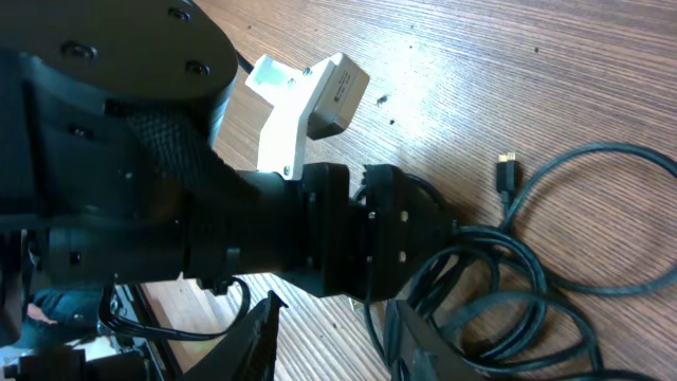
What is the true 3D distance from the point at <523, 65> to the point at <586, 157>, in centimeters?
7.9
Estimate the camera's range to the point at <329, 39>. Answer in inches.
14.1
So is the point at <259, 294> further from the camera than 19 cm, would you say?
Yes.
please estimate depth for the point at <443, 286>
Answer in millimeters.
245
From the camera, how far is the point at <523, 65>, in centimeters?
24.5
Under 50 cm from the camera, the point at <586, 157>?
Yes.
